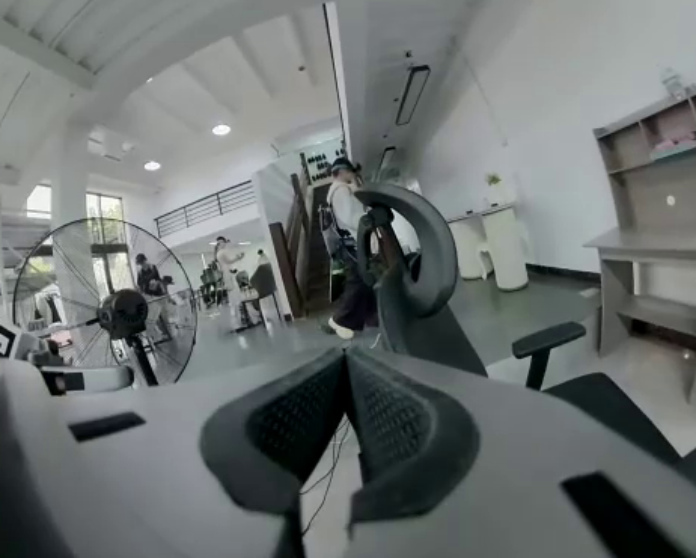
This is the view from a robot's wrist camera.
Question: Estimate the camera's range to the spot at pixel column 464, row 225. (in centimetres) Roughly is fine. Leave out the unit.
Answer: 234

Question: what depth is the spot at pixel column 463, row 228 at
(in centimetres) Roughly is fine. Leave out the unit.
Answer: 237

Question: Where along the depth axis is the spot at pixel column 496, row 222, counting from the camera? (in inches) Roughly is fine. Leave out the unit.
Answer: 70

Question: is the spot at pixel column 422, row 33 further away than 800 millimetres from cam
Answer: yes

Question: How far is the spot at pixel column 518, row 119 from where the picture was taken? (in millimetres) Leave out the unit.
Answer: 1344

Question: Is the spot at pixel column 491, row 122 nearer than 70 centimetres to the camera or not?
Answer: no

